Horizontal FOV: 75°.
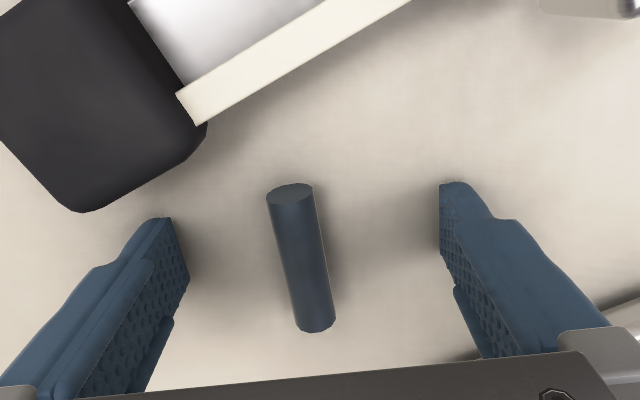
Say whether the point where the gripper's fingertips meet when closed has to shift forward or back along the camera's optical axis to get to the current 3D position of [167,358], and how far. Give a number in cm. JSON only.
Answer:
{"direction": "forward", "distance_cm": 2.7}

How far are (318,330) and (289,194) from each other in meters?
0.054

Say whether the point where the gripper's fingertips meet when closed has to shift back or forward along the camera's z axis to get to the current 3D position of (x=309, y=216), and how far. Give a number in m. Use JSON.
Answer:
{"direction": "back", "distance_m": 0.018}

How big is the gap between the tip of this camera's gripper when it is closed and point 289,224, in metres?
0.020

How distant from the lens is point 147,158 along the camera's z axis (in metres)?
0.106

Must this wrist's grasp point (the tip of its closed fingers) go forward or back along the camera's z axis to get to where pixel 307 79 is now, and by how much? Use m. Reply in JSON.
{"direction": "back", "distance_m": 0.024}

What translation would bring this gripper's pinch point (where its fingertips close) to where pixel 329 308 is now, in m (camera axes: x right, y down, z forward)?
(0.008, 0.027, 0.000)

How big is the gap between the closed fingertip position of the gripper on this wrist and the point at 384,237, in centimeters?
2.8

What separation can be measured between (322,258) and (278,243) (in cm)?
1.6

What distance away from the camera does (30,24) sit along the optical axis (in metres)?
0.092

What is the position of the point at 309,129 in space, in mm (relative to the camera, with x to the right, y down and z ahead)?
(-3, -23, 136)

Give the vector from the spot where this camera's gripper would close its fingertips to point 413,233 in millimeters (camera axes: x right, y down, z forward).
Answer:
(39, 0, 0)

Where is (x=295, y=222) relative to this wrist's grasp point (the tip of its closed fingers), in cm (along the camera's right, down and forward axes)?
(-0.3, -0.5, -1.9)

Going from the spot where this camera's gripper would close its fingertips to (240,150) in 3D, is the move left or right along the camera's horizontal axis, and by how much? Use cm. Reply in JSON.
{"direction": "left", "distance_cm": 2.2}

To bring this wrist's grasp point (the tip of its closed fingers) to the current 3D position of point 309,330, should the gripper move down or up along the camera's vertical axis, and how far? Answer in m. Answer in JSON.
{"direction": "down", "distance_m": 0.036}

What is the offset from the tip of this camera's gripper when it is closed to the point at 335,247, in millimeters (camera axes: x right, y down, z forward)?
(10, 5, 3)

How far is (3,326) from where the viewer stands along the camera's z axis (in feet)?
0.562

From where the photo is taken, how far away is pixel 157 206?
5.81 inches

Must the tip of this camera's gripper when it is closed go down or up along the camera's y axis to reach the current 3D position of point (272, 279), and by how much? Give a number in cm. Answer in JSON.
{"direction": "down", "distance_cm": 1.8}

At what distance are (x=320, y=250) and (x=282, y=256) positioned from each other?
1.3 centimetres
